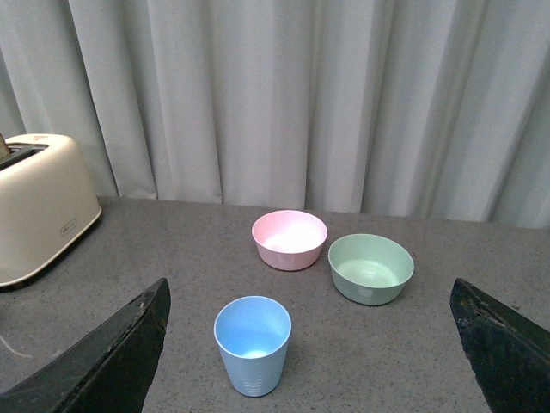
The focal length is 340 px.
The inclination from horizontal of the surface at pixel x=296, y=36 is 89 deg.
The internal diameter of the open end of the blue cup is 7.2 centimetres.
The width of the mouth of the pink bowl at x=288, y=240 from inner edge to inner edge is 11.1 centimetres.
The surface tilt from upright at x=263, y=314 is 9 deg.
